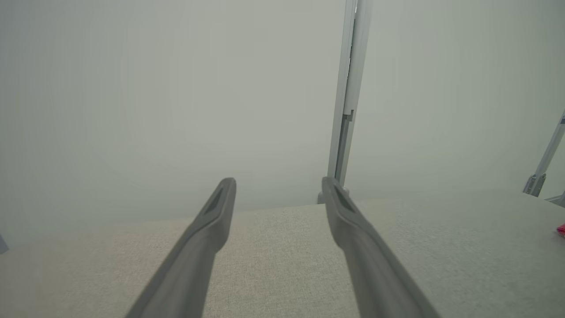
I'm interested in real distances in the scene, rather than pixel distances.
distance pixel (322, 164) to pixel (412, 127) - 33.7 cm
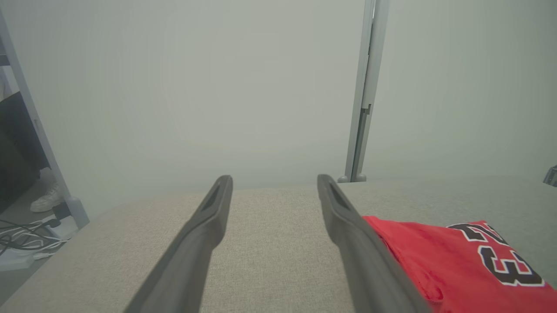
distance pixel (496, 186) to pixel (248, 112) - 70.0 cm
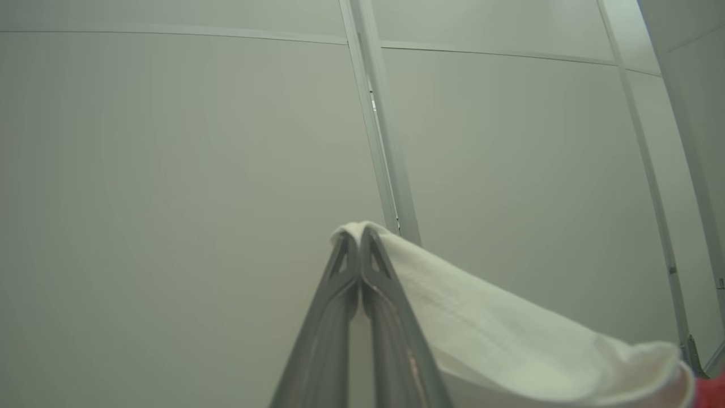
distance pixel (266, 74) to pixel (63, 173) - 31.3 cm
